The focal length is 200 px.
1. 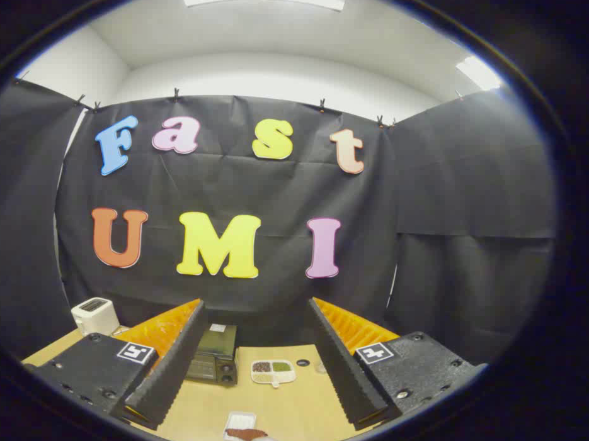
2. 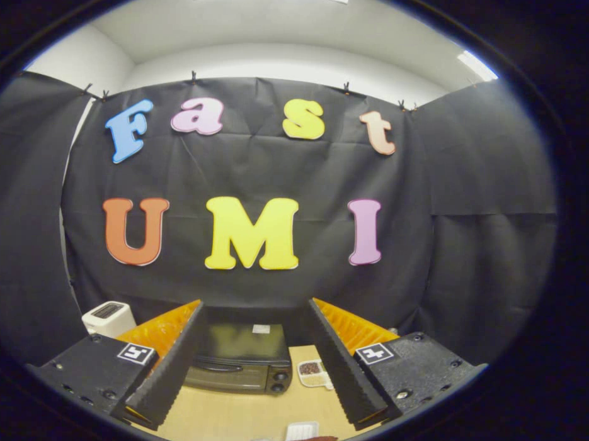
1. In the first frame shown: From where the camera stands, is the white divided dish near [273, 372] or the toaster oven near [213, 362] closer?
toaster oven
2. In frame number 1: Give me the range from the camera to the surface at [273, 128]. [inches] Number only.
33.9
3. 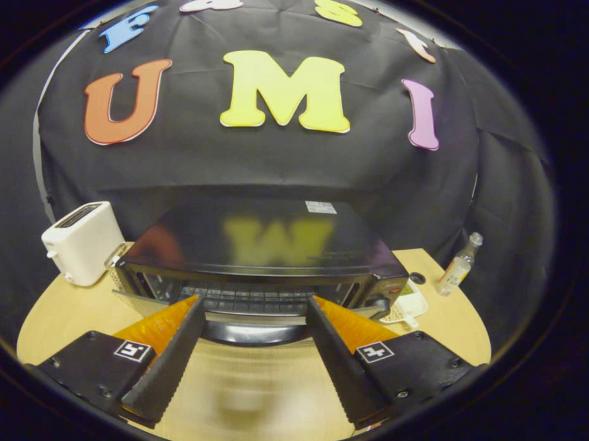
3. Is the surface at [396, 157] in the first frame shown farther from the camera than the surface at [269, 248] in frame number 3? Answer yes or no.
yes
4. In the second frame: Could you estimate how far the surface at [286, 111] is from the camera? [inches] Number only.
30.0
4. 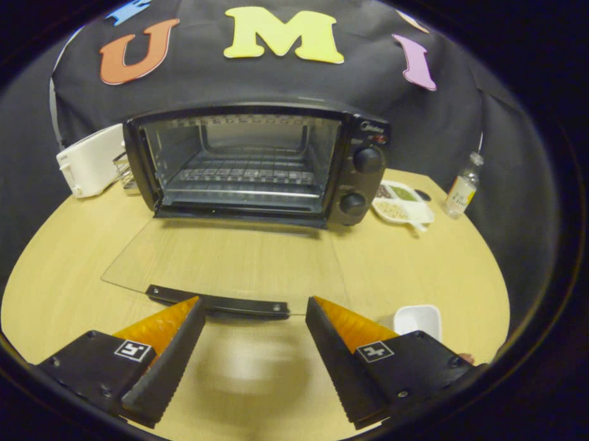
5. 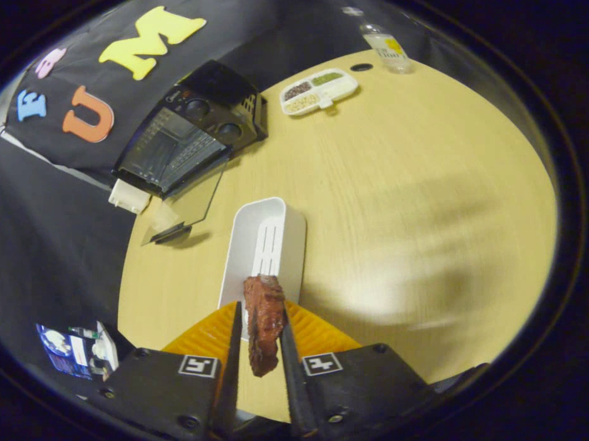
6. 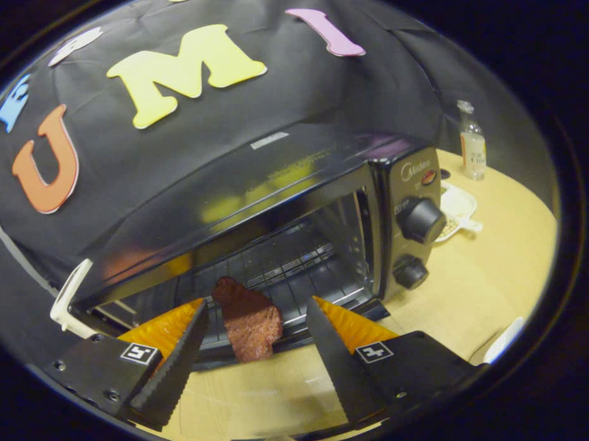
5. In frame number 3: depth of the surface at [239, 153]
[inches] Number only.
19.1
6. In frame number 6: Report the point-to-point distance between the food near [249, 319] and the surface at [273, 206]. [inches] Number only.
5.4
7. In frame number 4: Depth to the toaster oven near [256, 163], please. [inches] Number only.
15.6
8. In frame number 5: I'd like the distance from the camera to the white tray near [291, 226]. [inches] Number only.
7.6
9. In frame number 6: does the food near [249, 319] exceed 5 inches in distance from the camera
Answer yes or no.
yes
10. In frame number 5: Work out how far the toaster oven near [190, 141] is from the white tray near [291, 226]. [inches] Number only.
18.6
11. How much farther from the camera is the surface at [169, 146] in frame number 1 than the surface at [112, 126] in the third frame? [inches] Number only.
15.7
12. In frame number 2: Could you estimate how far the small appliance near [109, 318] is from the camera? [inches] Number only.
14.5
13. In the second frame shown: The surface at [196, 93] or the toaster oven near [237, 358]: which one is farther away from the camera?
surface at [196, 93]
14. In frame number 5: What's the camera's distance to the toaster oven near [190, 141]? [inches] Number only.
18.6
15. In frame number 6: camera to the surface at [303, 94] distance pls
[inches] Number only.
17.1
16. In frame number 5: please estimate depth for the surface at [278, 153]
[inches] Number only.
12.5
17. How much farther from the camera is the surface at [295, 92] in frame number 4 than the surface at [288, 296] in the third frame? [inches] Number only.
5.8
